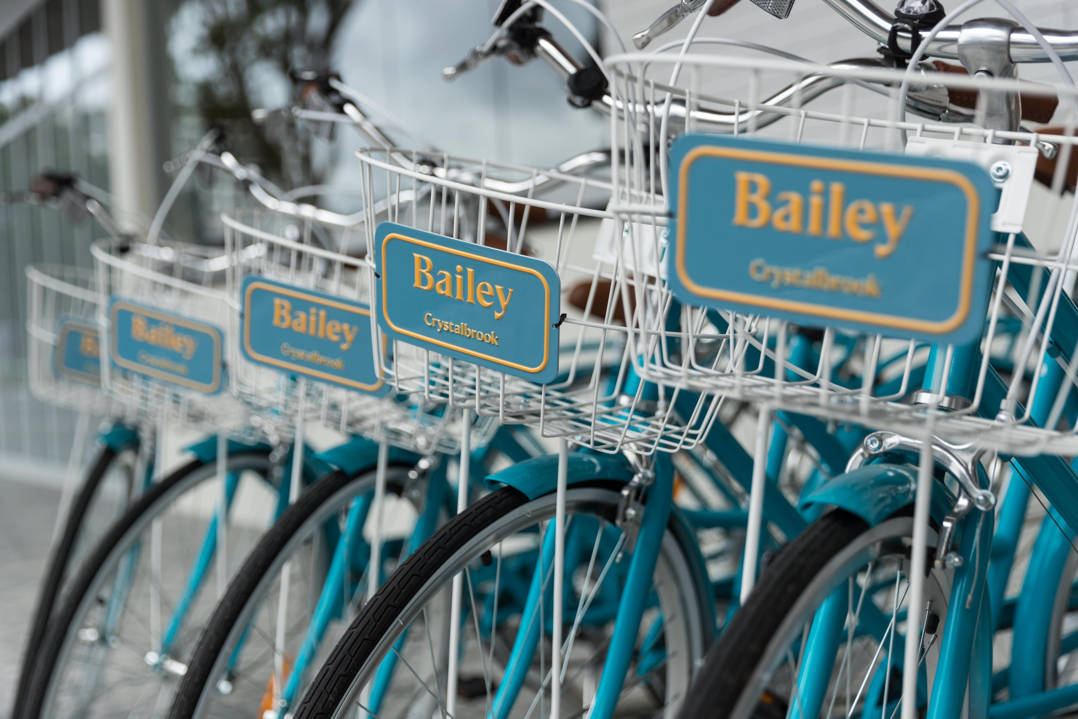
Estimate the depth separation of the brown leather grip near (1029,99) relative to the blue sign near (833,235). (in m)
0.29 m

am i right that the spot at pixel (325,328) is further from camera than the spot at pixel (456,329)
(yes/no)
Yes

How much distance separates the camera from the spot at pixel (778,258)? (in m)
0.96 m

